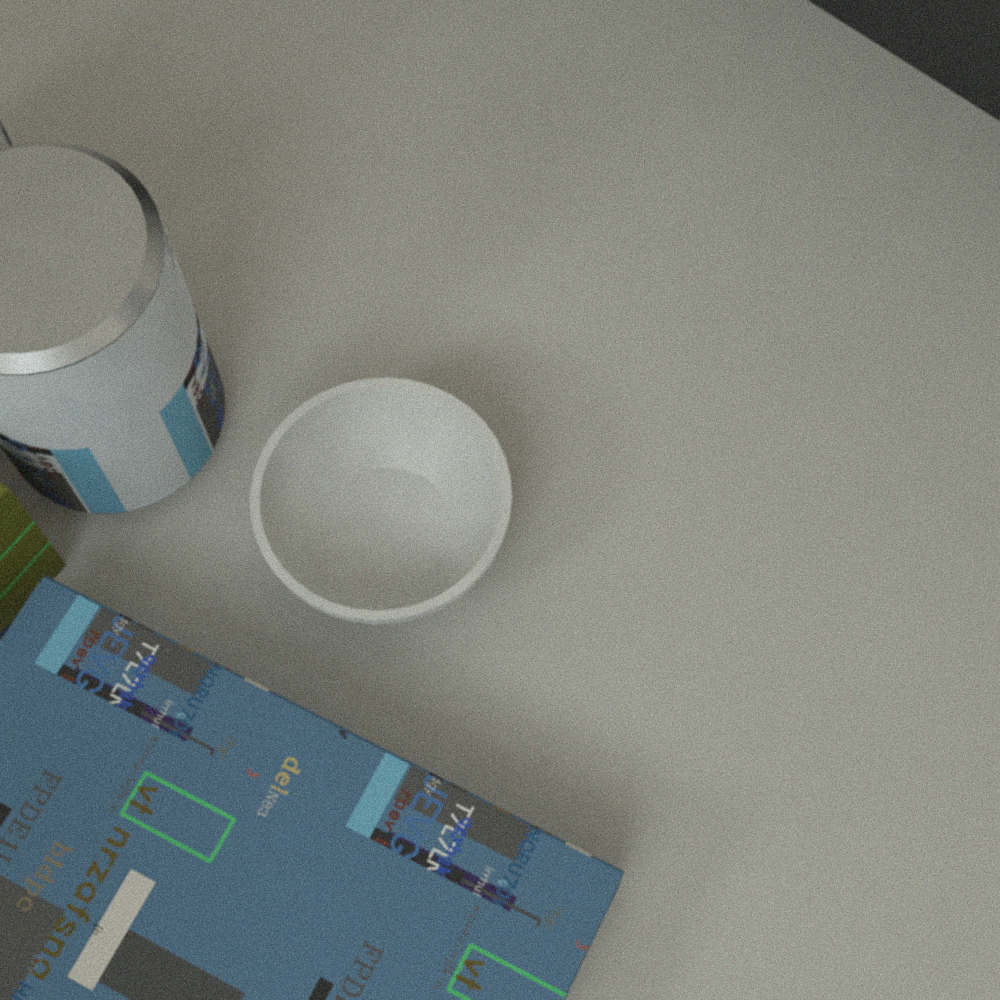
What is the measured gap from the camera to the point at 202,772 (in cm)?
46.6

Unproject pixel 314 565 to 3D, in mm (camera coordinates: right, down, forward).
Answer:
(-59, 21, 516)

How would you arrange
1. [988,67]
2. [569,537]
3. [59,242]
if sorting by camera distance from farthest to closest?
[988,67], [569,537], [59,242]

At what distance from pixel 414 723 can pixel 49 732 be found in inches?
4.33

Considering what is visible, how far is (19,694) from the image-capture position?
47.5 cm

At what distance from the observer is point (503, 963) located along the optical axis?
44.5 centimetres

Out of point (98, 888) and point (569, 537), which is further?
point (569, 537)

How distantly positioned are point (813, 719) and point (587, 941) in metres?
0.107

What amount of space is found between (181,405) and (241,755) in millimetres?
109

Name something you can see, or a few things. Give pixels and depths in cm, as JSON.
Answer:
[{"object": "bowl", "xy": [381, 500], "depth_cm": 52.8}]

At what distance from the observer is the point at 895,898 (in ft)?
1.584

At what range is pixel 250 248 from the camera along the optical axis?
1.868ft

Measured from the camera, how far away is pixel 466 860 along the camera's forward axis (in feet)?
1.495

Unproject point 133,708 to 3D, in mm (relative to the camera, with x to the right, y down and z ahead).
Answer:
(-107, 61, 473)

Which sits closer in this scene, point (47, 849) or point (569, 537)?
point (47, 849)

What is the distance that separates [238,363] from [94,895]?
188 millimetres

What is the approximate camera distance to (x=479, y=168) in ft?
1.906

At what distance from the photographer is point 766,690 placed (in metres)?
0.507
